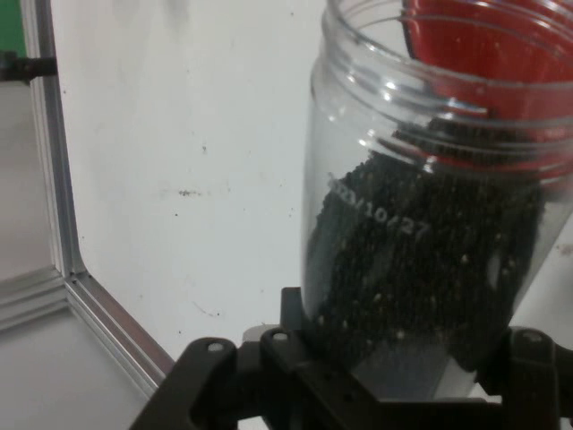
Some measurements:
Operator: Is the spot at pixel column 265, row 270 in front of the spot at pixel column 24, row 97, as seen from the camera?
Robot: Yes
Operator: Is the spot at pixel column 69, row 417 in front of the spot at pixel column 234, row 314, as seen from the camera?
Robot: No
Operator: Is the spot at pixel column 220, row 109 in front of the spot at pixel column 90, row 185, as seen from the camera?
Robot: Yes
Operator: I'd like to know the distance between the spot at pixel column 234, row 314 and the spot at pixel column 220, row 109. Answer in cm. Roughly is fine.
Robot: 18
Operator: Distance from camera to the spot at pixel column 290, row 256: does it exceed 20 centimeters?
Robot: Yes
